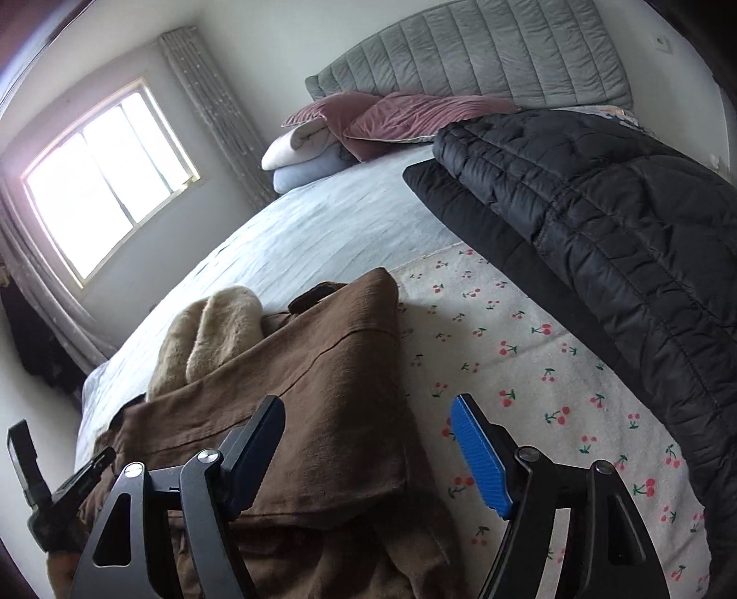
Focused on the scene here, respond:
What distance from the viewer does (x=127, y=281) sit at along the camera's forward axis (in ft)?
5.522

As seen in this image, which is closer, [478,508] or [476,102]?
[478,508]

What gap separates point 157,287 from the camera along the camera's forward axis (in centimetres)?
188.1

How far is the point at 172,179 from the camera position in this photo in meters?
1.829

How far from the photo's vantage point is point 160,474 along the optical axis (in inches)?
2.44

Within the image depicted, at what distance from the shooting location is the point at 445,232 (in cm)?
37.4

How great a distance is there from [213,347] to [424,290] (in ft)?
0.869

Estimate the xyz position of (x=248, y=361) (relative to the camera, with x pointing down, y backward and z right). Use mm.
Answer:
(38, -264, -118)

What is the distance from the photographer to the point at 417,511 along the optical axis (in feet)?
0.425

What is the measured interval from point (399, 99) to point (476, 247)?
115.7 centimetres

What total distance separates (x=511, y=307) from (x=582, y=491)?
0.199 metres

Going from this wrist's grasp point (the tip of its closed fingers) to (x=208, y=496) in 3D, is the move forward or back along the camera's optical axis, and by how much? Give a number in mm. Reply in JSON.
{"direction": "back", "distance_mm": 75}

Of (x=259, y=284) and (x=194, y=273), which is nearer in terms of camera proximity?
(x=259, y=284)

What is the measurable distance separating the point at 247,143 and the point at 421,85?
1696 millimetres

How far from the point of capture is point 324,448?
15.4cm

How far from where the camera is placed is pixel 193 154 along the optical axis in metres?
1.820

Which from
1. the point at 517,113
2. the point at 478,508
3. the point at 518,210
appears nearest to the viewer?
the point at 478,508

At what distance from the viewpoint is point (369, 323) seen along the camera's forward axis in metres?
0.220

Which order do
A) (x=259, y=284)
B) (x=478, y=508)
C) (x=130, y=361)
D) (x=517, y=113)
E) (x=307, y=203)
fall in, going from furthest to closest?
(x=307, y=203), (x=130, y=361), (x=259, y=284), (x=517, y=113), (x=478, y=508)

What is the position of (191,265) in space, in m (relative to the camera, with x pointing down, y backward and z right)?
(-0.489, -2.063, -1.508)

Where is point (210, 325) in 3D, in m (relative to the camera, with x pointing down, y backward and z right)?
(0.003, -0.348, -0.217)

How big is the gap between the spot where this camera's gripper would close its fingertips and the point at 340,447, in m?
0.046

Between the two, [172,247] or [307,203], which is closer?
[307,203]

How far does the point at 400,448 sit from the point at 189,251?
2511mm

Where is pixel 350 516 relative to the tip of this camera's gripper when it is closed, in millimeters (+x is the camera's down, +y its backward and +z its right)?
(71, -3, -11)

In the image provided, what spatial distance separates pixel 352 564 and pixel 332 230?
0.584 m

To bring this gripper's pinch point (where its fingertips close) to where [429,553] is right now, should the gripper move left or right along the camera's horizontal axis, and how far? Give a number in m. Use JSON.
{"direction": "right", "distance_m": 0.029}
